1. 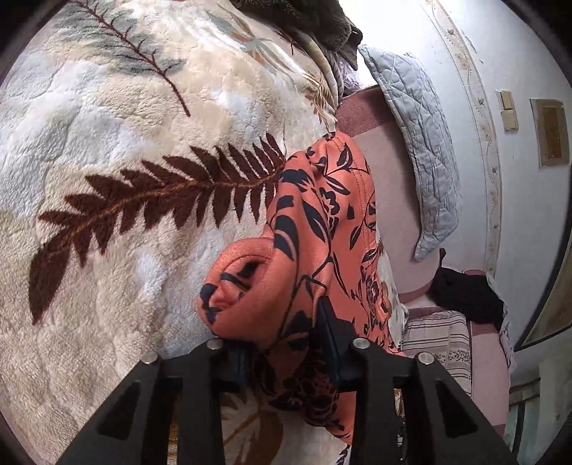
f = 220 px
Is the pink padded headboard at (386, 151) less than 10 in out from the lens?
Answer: no
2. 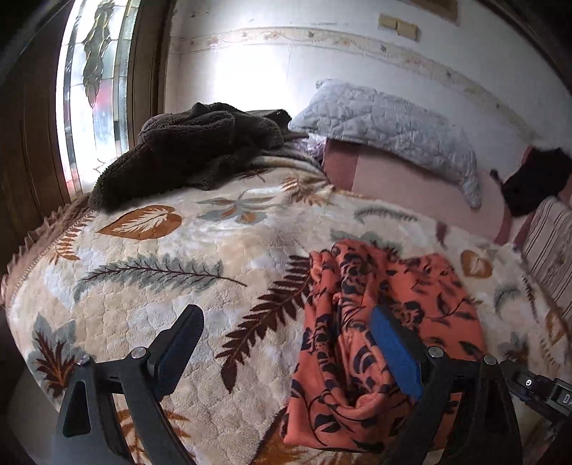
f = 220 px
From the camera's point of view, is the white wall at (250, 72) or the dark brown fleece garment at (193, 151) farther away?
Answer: white wall
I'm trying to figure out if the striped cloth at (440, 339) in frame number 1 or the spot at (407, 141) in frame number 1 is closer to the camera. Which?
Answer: spot at (407, 141) in frame number 1
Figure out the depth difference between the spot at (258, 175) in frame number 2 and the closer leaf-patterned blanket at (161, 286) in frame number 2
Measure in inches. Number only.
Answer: 11.9
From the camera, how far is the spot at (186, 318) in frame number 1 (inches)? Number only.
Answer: 3.7
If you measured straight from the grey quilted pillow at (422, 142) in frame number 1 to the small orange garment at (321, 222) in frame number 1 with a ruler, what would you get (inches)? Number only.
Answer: 19.2
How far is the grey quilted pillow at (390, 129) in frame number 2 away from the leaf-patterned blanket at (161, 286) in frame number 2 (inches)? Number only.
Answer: 24.1
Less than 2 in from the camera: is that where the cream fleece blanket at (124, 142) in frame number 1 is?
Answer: no
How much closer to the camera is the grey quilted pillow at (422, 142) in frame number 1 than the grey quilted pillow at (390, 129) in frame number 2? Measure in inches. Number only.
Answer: 2.6
